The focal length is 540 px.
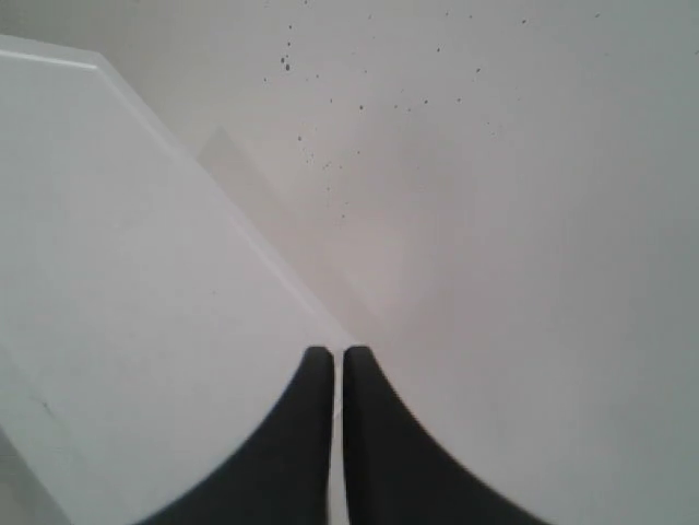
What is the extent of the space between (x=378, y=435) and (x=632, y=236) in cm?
35.4

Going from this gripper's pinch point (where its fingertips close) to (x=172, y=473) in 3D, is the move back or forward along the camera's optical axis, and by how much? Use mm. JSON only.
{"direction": "forward", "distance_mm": 123}

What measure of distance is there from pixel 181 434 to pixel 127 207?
0.158m

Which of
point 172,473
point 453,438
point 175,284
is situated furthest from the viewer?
point 453,438

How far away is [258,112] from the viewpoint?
1.676 ft

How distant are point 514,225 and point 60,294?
0.308 metres

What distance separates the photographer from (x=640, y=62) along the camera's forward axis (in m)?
0.363

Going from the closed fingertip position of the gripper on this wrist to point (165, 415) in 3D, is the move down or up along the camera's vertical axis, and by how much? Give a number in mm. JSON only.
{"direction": "down", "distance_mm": 52}

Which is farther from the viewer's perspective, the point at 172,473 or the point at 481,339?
the point at 481,339

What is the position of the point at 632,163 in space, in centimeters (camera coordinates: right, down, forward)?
(19.5, -5.2, 37.2)

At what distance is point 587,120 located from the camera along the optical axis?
0.382 metres

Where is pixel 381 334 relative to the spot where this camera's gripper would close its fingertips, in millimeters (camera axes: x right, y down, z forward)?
(30, 51, 355)

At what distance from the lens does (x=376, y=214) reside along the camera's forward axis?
46.7 cm

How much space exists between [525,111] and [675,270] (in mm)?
150

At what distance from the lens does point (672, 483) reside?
381 millimetres

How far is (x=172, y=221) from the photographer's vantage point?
0.373 m

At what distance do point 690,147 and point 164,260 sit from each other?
347 mm

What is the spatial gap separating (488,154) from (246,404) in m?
0.255

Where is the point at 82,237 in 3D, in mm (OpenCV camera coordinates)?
(-148, -1, 303)

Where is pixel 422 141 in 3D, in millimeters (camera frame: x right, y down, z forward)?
(61, -80, 440)

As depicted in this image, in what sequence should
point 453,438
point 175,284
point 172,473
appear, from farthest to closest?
point 453,438 → point 175,284 → point 172,473

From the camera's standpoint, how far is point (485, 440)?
0.440 meters

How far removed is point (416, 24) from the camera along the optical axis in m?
0.432

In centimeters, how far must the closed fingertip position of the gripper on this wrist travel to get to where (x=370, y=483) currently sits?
5.1

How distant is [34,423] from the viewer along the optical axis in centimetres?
21.5

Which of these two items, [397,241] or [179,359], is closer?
[179,359]

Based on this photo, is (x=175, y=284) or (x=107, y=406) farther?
(x=175, y=284)
